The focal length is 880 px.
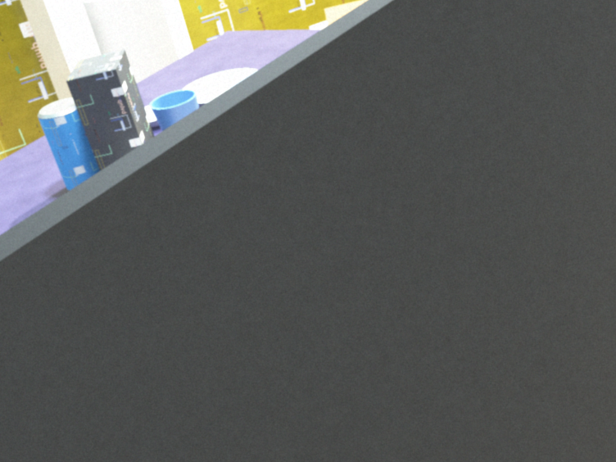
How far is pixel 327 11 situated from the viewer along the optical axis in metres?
1.449

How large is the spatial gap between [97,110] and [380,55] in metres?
0.727

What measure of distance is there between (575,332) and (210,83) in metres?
0.868

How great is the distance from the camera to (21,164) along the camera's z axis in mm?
1433

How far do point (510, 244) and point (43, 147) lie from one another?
0.989 meters

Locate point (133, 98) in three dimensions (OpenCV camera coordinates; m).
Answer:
(-0.240, -0.181, 1.213)

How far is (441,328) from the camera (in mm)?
637

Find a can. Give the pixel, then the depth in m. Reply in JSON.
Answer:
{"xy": [68, 142], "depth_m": 1.229}

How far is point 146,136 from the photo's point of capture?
1.241m

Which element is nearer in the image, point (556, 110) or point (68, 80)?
point (556, 110)

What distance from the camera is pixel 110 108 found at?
3.866 feet

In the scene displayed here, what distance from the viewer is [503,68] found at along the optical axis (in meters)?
0.665

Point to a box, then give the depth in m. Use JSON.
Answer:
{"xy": [109, 106], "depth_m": 1.177}

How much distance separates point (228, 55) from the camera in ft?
5.600

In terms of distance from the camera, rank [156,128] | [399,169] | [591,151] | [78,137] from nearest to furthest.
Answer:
[399,169]
[591,151]
[78,137]
[156,128]

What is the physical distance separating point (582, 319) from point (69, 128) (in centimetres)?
73.2

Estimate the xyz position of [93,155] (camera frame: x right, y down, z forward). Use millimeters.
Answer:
(-303, -107, 1255)

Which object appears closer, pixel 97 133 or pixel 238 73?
pixel 97 133

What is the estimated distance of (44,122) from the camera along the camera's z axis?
4.006 feet
